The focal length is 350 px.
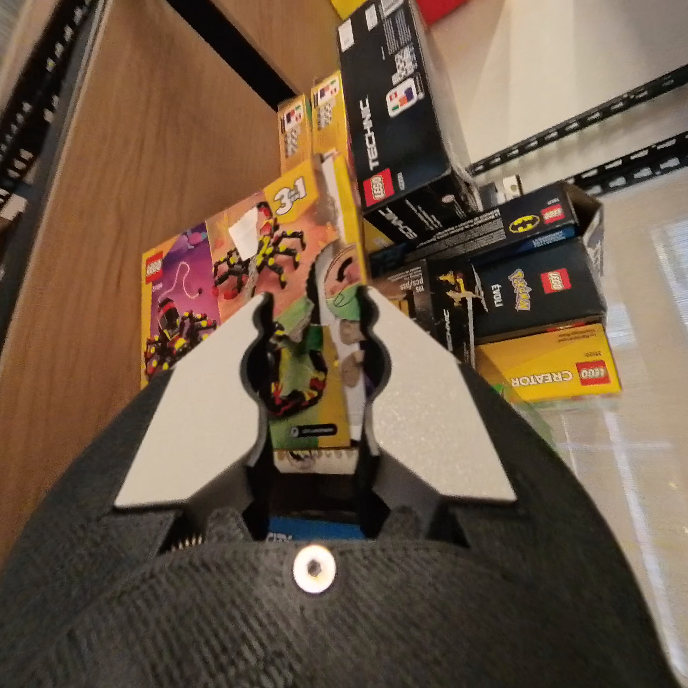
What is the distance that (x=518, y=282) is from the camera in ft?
1.125

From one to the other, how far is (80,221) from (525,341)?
0.381 m

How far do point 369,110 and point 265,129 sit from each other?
127mm

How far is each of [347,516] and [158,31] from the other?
43.7 centimetres

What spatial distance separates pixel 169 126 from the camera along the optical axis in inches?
11.13

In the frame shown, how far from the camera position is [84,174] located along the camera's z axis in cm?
21.8

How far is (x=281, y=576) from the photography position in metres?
0.051

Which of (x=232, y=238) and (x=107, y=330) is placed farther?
(x=107, y=330)

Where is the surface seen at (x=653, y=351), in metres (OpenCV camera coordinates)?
(0.427, 0.007, 0.520)

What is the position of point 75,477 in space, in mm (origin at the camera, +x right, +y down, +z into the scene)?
(-52, 25, 65)

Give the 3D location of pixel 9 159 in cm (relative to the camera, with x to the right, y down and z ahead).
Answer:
(-47.7, -26.3, 45.1)

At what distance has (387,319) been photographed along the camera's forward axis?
11.5cm

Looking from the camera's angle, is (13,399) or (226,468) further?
(13,399)

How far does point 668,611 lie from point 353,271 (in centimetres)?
60.9

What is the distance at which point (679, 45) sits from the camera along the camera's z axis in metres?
0.561

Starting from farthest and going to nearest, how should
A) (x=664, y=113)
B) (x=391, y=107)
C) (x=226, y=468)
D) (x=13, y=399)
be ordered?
(x=664, y=113), (x=391, y=107), (x=13, y=399), (x=226, y=468)

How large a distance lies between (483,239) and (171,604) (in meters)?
0.371

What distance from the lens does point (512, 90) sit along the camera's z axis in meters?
0.704

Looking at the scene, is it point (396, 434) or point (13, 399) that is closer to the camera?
point (396, 434)

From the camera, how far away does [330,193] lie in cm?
16.3

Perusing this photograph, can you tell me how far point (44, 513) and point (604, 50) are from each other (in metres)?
0.938

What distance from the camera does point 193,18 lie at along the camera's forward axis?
0.384m

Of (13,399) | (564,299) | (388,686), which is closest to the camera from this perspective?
(388,686)
